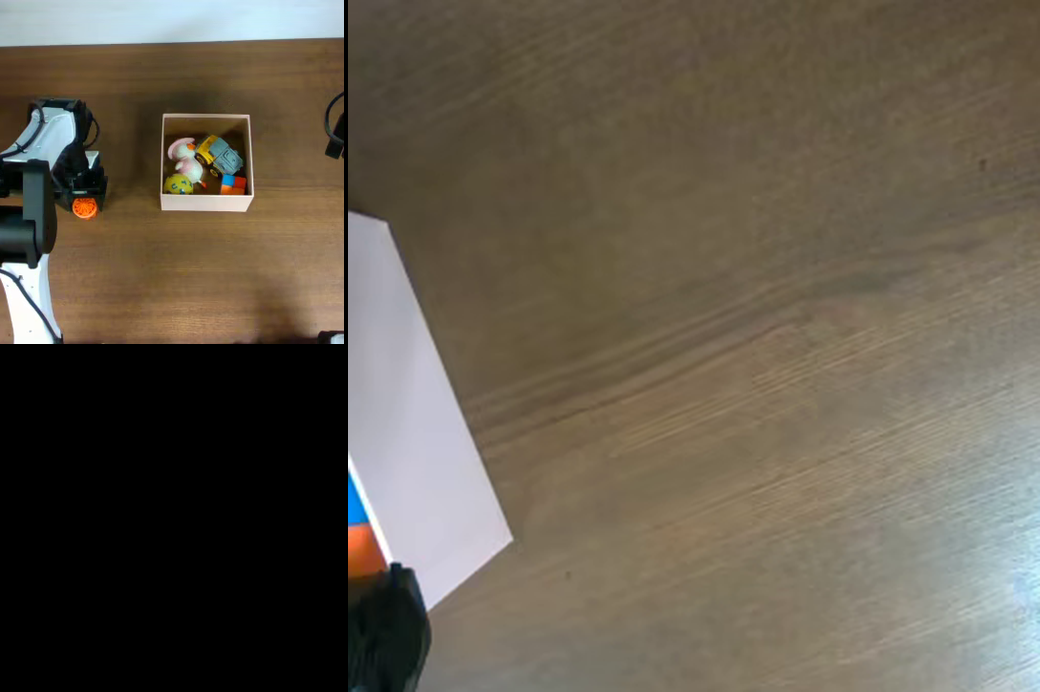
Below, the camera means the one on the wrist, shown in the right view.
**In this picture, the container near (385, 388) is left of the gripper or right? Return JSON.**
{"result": "left"}

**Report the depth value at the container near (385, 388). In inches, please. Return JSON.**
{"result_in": 11.7}

